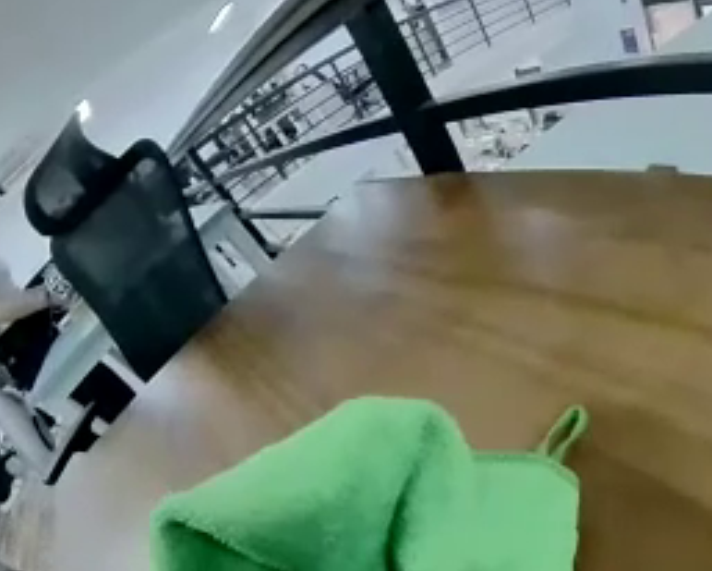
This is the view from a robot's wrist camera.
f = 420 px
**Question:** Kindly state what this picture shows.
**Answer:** The picture shows a tilted view of a green cloth on a wooden tabletop, with a black chair and dark railings in the background.

**Question:** Does the gap between the lens and the surface at [480, 187] exceed 990 mm?
**Answer:** No.

**Question:** Depth comparison between the surface at [322, 162] and the surface at [494, 356]: which is farther? Reply in plain English.
**Answer:** From the camera's viewpoint, the farther of the surface at [322, 162] and the surface at [494, 356] is the surface at [322, 162].

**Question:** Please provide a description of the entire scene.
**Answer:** A green cloth with a small hanging loop lies on a brown wooden tabletop in the foreground. A black mesh-backed chair stands beyond the edge of the table, near dark metal railings. The view is tilted, and the background is a bright indoor space with white surfaces and ceiling lights.

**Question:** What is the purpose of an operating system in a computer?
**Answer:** An operating system manages a computer's hardware and provides services to the programs that run on it.

**Question:** Taking 40 mm as the threshold, is the green cloth at pixel [386, 511] beyond it from the camera?
**Answer:** Yes.

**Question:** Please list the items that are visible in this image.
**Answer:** A green cloth, a wooden tabletop, a black chair, dark railings and ceiling lights are visible.

